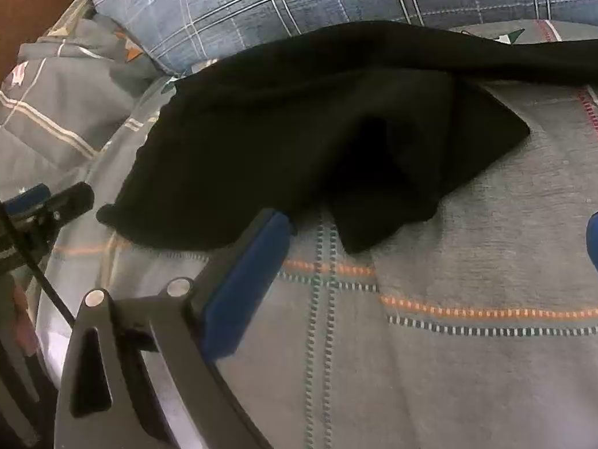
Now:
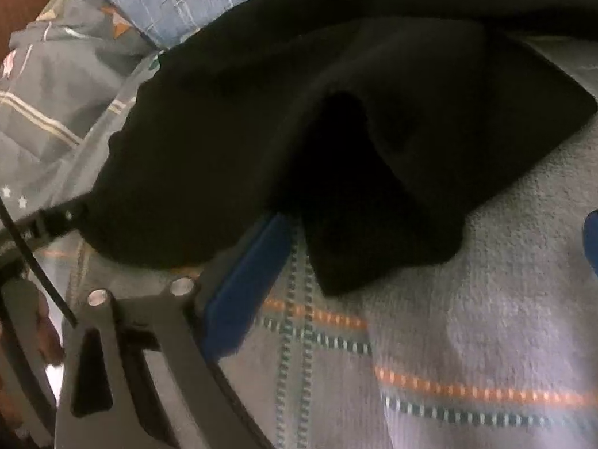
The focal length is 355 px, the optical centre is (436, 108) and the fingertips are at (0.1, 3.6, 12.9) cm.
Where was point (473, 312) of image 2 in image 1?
[445, 258]
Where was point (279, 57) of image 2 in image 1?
[301, 93]
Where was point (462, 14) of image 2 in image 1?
[438, 67]
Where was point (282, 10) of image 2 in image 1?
[301, 55]
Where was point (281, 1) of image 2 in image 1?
[300, 48]
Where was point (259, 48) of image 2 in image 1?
[282, 84]
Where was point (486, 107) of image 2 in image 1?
[452, 131]
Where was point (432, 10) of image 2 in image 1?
[417, 64]
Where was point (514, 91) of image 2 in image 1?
[472, 120]
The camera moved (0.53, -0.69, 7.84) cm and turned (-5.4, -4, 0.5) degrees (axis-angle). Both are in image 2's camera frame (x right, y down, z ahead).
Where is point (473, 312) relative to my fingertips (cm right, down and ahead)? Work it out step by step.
Same point in image 1: (445, 258)
Lens distortion: too large to triangulate
Depth by eye ~ 11.1 cm
Right of the camera ~ 1.3 cm
Down from the camera ~ 7.3 cm
Offset = (right, down, depth) - fingertips = (1.3, 7.3, 11.1) - (0.1, 3.6, 12.9) = (1.2, 3.7, -1.8) cm
Between the fingers? no
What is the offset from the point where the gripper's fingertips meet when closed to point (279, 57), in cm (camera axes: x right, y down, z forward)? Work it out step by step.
Same point in image 1: (301, 93)
Lens distortion: too large to triangulate
Depth by eye ~ 20.6 cm
Right of the camera ~ -9.9 cm
Down from the camera ~ -3.2 cm
Offset = (right, down, depth) - fingertips = (-9.9, -3.2, 20.6) - (0.1, 3.6, 12.9) = (-10.0, -6.8, 7.7) cm
Between the fingers? no
